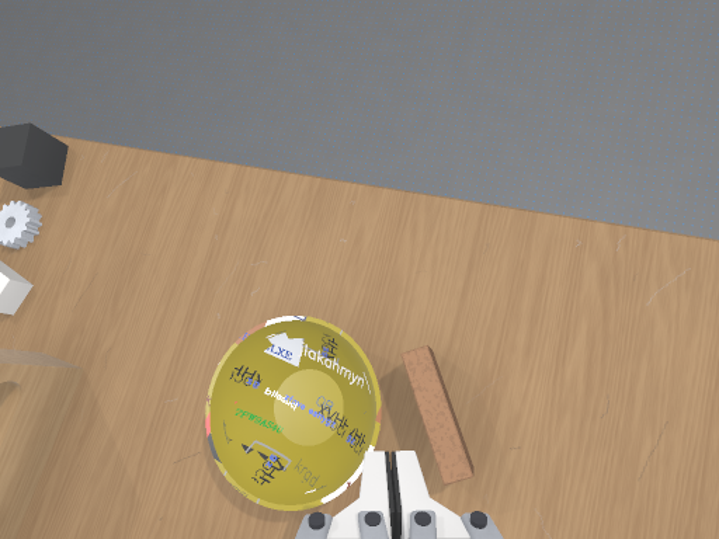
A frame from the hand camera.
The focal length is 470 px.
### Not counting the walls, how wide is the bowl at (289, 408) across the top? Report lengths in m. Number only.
0.099

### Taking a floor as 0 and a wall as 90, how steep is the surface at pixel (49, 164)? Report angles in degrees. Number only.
90

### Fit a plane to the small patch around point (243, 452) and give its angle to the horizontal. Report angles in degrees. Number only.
50

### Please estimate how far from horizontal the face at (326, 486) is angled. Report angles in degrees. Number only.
55

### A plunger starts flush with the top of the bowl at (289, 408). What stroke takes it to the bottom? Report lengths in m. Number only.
0.031

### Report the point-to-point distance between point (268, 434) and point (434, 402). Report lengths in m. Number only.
0.108

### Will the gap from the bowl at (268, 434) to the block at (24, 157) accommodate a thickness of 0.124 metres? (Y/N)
Y

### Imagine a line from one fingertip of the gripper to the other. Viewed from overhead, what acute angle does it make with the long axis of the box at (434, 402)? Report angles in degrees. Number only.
73

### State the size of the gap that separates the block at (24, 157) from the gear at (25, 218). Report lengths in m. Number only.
0.015

